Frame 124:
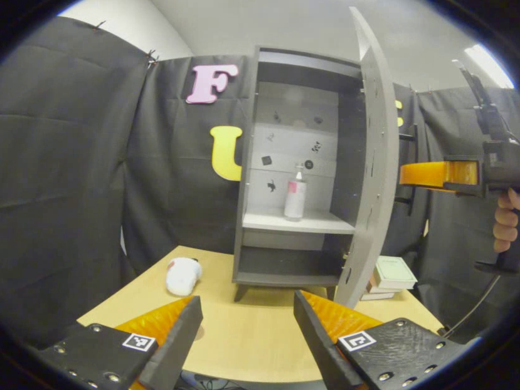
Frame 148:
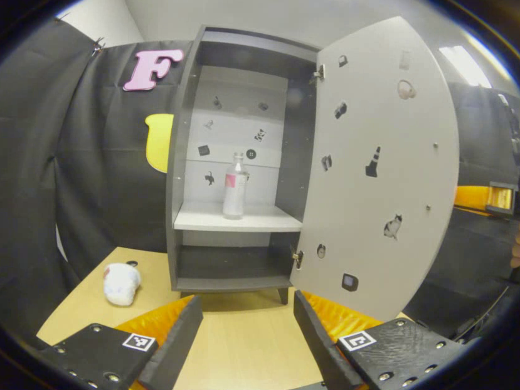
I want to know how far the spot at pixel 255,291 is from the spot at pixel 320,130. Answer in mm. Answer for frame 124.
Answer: Approximately 808 mm.
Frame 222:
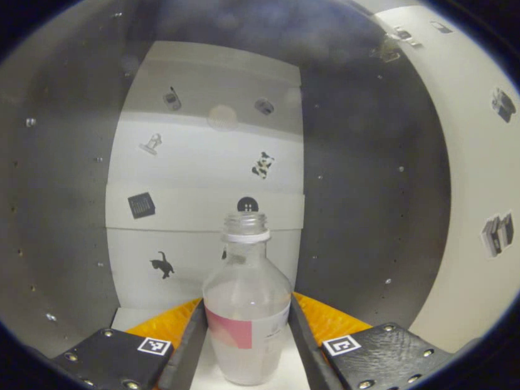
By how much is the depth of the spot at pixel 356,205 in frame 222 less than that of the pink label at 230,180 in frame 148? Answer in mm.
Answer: 267 mm.
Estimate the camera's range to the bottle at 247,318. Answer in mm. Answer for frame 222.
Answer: Approximately 98 mm.
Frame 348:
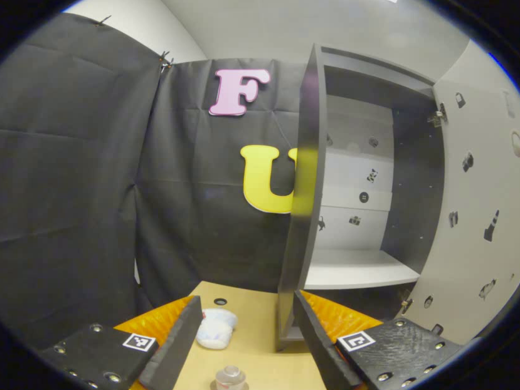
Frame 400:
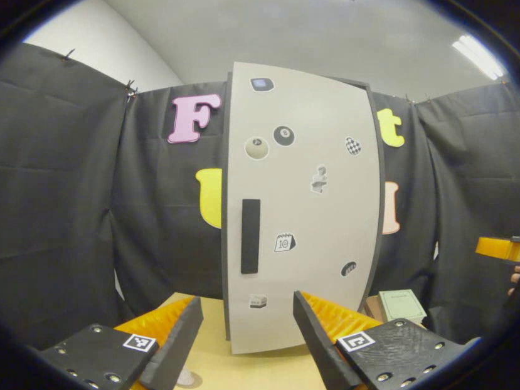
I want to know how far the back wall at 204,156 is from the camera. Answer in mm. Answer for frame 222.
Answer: Approximately 319 mm.
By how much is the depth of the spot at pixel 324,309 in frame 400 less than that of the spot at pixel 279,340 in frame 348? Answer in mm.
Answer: 406 mm.
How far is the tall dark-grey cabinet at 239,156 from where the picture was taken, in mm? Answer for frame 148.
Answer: Approximately 552 mm.
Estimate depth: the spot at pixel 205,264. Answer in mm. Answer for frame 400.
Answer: Approximately 905 mm.
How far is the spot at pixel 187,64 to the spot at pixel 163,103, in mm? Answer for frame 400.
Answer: Approximately 1160 mm.
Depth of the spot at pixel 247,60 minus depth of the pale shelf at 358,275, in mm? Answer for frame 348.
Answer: Approximately 387 mm.
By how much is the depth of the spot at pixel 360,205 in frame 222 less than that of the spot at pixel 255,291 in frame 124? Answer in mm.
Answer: 442 mm.
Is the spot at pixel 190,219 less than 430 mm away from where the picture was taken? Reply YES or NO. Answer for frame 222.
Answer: YES.
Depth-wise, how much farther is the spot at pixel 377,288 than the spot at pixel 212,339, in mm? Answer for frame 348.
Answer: Approximately 144 mm.
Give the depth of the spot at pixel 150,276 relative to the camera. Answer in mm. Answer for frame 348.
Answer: Approximately 870 mm.
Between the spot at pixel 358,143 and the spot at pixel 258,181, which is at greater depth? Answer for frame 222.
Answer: The spot at pixel 258,181.
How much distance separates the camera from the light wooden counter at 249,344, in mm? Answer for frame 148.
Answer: Approximately 413 mm.
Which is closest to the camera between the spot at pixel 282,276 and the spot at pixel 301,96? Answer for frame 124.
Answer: The spot at pixel 282,276.
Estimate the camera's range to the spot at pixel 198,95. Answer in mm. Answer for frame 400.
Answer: Approximately 960 mm.
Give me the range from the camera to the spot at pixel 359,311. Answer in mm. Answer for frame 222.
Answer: Approximately 226 mm.
